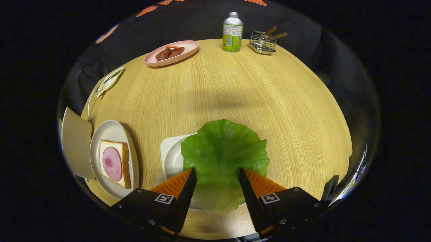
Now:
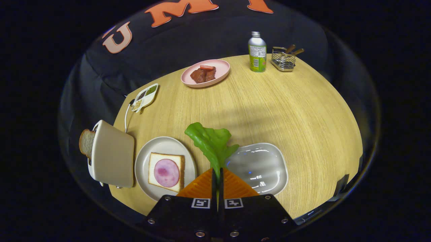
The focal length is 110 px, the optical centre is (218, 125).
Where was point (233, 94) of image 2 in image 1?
[194, 71]
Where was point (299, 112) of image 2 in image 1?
[275, 94]
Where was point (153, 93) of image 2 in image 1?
[115, 76]
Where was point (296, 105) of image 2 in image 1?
[272, 86]
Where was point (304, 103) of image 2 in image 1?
[283, 86]
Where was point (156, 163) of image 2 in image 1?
[103, 152]
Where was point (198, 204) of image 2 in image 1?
on the gripper
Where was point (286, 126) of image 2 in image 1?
[257, 109]
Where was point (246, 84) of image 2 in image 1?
[213, 61]
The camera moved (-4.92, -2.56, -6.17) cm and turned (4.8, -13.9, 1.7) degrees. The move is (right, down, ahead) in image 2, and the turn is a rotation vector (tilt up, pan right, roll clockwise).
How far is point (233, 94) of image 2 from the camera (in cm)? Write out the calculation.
In image 1: (194, 71)
Lens distortion: too large to triangulate
Depth by eye: about 33.1 cm
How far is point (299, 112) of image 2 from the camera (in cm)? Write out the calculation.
In image 1: (275, 94)
Lens distortion: too large to triangulate
Depth by eye: about 24.8 cm
